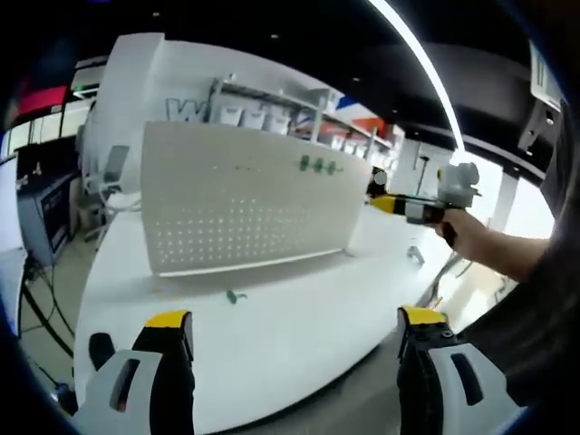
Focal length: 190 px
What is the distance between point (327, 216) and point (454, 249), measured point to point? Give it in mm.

roughly 428 mm

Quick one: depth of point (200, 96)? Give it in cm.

roughly 203.1 cm

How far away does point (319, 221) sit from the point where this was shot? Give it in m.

roughly 0.624 m

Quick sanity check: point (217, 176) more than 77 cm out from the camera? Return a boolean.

false

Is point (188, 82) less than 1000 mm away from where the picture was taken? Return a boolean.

false

